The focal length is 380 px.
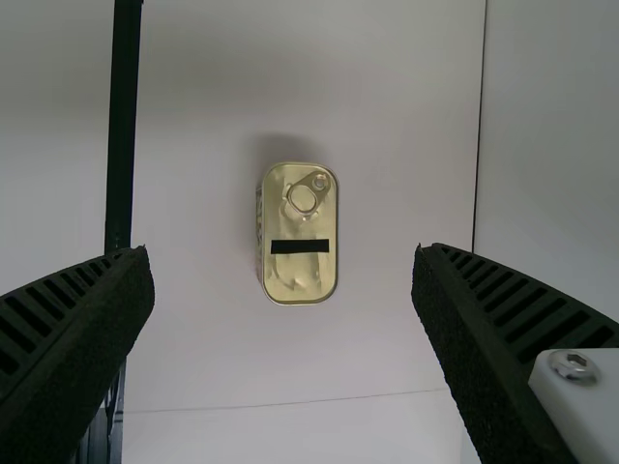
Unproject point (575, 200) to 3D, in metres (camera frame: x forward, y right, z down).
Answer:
(0.269, 0.190, -0.022)

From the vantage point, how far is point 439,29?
13.71 inches

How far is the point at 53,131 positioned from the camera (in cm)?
27.1

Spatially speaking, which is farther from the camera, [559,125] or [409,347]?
[409,347]

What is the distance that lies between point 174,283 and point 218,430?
125 millimetres

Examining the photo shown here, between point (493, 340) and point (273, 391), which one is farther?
point (273, 391)

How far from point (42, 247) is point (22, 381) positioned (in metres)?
0.252

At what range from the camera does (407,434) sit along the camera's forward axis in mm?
349

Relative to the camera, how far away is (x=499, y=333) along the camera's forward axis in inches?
2.94

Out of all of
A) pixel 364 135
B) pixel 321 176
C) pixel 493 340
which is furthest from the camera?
pixel 364 135

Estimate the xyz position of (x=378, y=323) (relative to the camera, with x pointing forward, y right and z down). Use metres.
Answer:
(0.339, 0.061, 0.082)

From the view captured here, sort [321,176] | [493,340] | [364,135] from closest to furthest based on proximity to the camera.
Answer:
1. [493,340]
2. [321,176]
3. [364,135]

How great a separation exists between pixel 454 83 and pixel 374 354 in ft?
0.854

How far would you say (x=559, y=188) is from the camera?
0.925 ft

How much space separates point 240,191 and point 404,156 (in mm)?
150

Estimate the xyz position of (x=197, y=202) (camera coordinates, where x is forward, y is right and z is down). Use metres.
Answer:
(0.297, -0.088, -0.023)

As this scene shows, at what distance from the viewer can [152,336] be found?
29.1 cm

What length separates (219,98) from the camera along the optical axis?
0.300 m

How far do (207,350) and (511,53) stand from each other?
361 millimetres

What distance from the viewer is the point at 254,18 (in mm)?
305

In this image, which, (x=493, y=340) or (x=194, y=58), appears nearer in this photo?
(x=493, y=340)

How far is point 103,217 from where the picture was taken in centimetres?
28.0

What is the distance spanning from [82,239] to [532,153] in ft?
1.166
